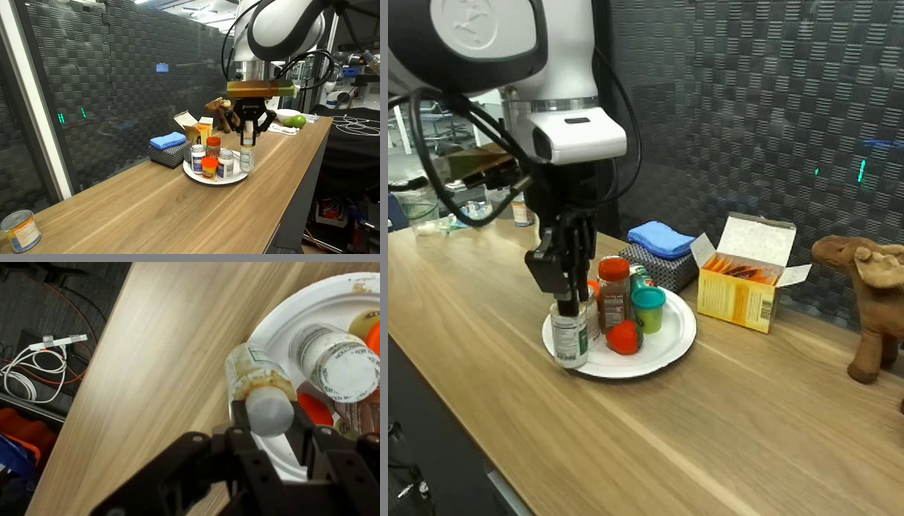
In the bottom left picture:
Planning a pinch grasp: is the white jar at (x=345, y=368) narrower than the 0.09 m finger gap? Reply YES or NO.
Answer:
YES
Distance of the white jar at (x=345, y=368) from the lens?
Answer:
Roughly 179 mm from the viewpoint.
